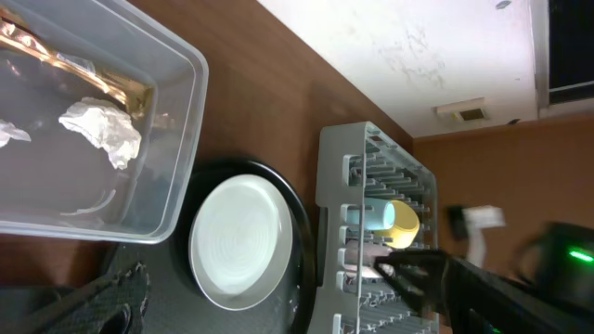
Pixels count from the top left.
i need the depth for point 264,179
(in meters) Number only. 0.466
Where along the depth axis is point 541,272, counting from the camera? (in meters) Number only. 0.288
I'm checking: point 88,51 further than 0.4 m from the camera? nope
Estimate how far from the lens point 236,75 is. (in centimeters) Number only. 47.1
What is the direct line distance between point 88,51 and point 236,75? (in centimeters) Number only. 21.4
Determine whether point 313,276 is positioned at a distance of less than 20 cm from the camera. nope
